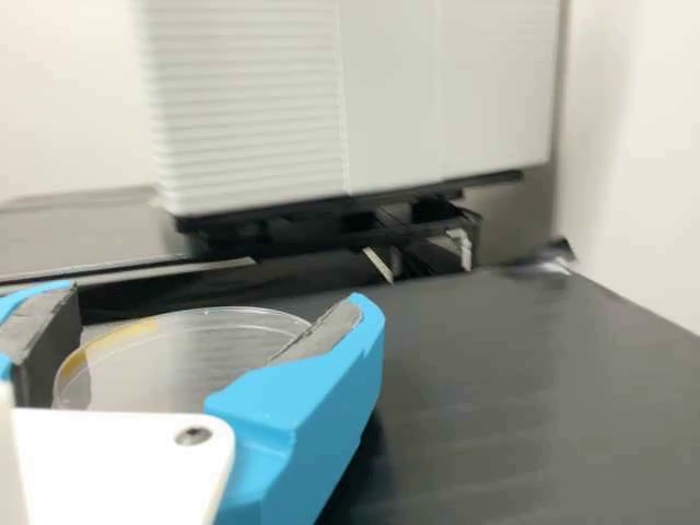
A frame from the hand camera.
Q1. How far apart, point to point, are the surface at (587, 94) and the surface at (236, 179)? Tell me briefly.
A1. Close to 26.5 centimeters.

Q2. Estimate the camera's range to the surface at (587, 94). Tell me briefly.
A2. Somewhere near 36.8 centimeters.

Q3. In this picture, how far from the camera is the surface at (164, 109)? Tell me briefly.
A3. Around 31.5 centimeters.

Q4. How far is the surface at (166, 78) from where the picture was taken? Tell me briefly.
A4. Approximately 31.0 centimeters.

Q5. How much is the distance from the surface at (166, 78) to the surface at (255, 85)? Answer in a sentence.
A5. They're about 5.5 centimeters apart.

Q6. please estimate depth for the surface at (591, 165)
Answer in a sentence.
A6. It's roughly 37.2 centimeters from the lens.

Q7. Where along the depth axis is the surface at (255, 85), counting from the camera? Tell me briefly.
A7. Estimated at 32.6 centimeters.

